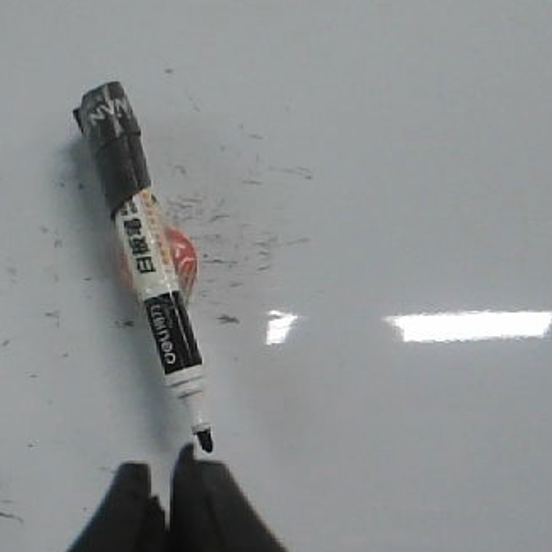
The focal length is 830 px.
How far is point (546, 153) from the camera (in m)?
0.324
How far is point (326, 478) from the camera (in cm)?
32.0
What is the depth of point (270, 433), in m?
0.323
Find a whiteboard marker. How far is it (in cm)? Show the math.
Location: (104, 116)
Edges: (95, 89), (203, 400)
Span in the image = sqrt((203 - 95)**2 + (400 - 89)**2) = 329 px
Real span ~ 12.0 cm
Distance from the camera = focal length * real span / span in the image = 830 * 12.0 / 329 = 30.3 cm
